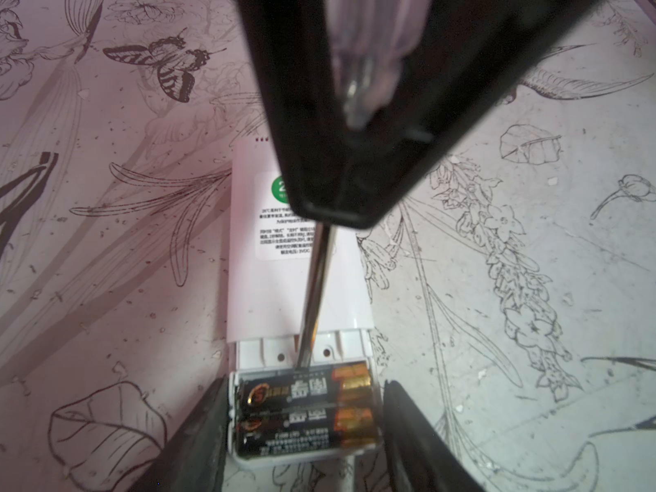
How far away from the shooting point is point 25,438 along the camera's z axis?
8.5 cm

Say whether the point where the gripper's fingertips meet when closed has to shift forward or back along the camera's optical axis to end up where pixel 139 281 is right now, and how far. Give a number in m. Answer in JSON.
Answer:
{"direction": "forward", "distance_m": 0.019}

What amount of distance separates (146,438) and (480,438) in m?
0.116

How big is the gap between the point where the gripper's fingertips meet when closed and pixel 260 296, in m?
0.036

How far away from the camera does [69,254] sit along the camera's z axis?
0.116 meters

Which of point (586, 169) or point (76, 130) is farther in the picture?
point (586, 169)

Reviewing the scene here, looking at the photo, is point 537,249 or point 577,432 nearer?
point 577,432

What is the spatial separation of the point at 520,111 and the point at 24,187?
11.89 inches

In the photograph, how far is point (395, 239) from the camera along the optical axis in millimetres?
139

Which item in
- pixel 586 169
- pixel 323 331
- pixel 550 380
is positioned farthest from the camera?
pixel 586 169

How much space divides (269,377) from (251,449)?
0.019 m

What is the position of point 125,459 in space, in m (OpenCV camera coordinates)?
(-0.067, 0.066, 0.087)

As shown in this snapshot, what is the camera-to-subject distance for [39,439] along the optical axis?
0.281 feet

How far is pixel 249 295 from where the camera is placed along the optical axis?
9.8 cm

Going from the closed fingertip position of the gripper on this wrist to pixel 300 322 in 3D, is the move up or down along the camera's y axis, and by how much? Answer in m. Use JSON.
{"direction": "up", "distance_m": 0.024}

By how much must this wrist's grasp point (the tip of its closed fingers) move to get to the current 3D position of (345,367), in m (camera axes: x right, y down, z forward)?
(0.014, -0.011, 0.000)

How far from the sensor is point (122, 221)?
0.127m

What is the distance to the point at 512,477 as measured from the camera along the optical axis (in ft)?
0.327

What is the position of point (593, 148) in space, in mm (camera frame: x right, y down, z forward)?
(166, -57, 188)

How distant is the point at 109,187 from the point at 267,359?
121mm

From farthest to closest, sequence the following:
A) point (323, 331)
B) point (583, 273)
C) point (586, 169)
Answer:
point (586, 169) → point (583, 273) → point (323, 331)

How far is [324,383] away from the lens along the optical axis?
0.301ft

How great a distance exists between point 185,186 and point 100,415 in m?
0.098

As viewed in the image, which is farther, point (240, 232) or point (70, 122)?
point (70, 122)

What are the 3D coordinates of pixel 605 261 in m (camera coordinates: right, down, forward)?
(0.133, 0.007, 0.147)

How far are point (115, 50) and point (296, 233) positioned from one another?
212mm

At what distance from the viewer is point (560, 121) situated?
0.199 meters
